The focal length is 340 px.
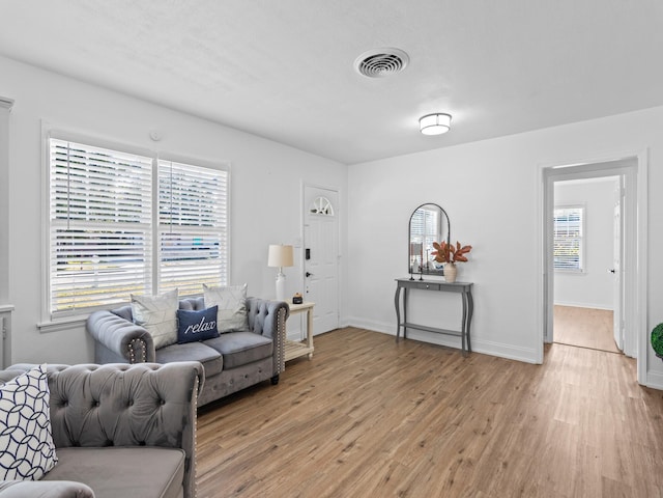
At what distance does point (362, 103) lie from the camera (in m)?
3.17

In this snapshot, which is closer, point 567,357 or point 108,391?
point 108,391

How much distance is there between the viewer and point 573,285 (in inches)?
286

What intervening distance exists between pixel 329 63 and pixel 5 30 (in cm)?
206

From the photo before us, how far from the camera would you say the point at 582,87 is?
2.83m

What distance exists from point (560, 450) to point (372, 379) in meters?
1.62

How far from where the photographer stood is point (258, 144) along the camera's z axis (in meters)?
4.20

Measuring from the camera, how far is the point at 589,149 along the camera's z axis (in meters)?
3.59

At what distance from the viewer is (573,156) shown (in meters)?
3.68

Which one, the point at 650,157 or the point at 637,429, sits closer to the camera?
the point at 637,429

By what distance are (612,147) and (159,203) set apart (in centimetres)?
458

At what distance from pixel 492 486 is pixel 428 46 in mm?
2708

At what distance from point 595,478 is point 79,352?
3.73 metres

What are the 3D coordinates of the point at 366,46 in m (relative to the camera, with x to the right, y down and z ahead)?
(0.23, -1.34, 2.24)

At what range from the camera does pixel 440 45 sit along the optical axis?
7.28 ft

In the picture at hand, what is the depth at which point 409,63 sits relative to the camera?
245 cm

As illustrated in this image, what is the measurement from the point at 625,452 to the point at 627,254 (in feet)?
8.56

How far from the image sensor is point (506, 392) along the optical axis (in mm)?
3139

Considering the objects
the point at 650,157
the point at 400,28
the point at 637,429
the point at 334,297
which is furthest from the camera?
the point at 334,297

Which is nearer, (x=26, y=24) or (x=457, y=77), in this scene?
(x=26, y=24)

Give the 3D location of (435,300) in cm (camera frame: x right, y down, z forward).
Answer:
(144, 71, 471)

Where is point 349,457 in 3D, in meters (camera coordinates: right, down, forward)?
(0.12, 1.34, 2.20)

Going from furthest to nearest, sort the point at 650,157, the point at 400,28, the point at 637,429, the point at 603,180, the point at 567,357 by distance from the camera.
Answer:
1. the point at 603,180
2. the point at 567,357
3. the point at 650,157
4. the point at 637,429
5. the point at 400,28
